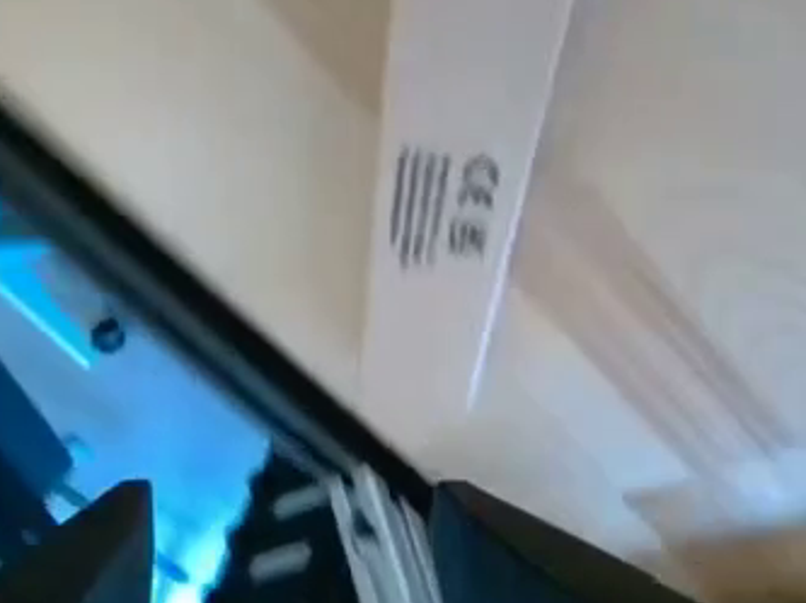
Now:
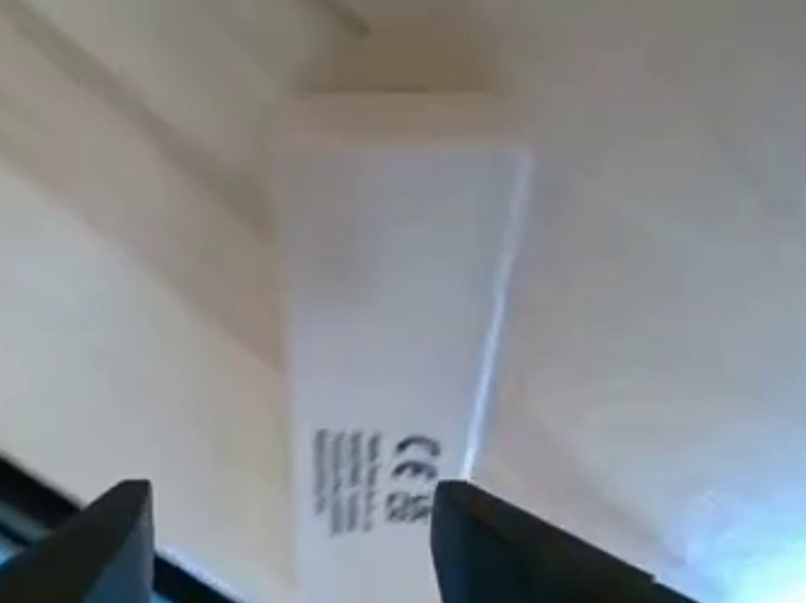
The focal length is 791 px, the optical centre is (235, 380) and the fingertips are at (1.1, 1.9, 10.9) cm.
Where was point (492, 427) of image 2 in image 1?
[541, 169]
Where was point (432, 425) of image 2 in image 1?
[494, 147]
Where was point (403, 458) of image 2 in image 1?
[467, 184]
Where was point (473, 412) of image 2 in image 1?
[527, 151]
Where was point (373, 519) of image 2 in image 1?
[437, 253]
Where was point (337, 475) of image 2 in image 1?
[411, 202]
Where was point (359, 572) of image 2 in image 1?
[417, 316]
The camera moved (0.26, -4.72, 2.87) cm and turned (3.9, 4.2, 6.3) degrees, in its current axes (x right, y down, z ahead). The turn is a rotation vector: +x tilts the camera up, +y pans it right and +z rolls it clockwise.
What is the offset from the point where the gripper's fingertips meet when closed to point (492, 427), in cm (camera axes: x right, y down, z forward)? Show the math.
Same point in image 1: (541, 169)
Lens distortion: small
Without the rotation = (541, 169) rotated by (-3.9, -4.2, -6.3) degrees = (451, 202)
Parallax in y = 202 - 427 = -225 px
Pixels from centre = 202 - 380 = -178 px
Depth = (focal length * move down - pixels from centre * move ahead) / parallax = (791 * (-4.72) - (-178) * 2.87) / (-225) = (-3733.52 - (-510.86)) / (-225) = -3222.66 / (-225) = 14.3 cm
Right of the camera = (x - centre x) * depth / focal length = (492 - 235) * 14.3 / 791 = 4.6 cm
Down from the camera = (y - centre y) * depth / focal length = (427 - 380) * 14.3 / 791 = 0.8 cm
Offset = (right, down, depth) - fingertips = (4.6, 0.8, 14.3) - (1.1, 1.9, 10.9) = (3.5, -1.1, 3.4) cm
Is that point where the fingertips would close? no
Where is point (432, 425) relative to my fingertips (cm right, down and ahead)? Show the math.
Same point in image 1: (494, 147)
Lens distortion: small
Without the rotation = (494, 147) rotated by (-3.9, -4.2, -6.3) degrees = (404, 186)
Parallax in y = 186 - 425 = -239 px
Pixels from centre = 186 - 380 = -194 px
Depth = (focal length * move down - pixels from centre * move ahead) / parallax = (791 * (-4.72) - (-194) * 2.87) / (-239) = (-3733.52 - (-556.78)) / (-239) = -3176.74 / (-239) = 13.3 cm
Right of the camera = (x - centre x) * depth / focal length = (432 - 235) * 13.3 / 791 = 3.3 cm
Down from the camera = (y - centre y) * depth / focal length = (425 - 380) * 13.3 / 791 = 0.8 cm
Offset = (right, down, depth) - fingertips = (3.3, 0.8, 13.3) - (1.1, 1.9, 10.9) = (2.2, -1.1, 2.4) cm
Is that point where the fingertips would close? no
